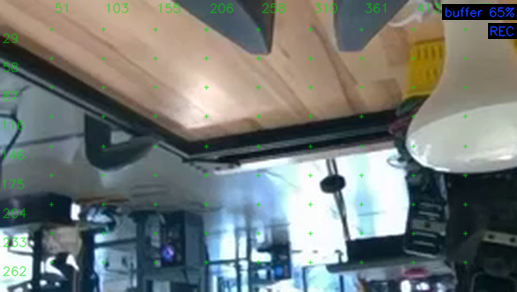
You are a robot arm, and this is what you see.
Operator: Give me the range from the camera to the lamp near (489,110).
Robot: Approximately 29 centimetres.
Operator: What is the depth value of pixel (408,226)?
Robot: Approximately 59 centimetres.
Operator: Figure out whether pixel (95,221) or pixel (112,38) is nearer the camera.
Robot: Pixel (112,38).
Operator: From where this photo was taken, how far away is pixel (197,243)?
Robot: Approximately 563 centimetres.
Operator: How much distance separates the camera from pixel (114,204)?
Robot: Approximately 505 centimetres.
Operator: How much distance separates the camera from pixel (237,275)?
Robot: Approximately 567 centimetres.
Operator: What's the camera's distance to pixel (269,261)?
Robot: Approximately 567 centimetres.
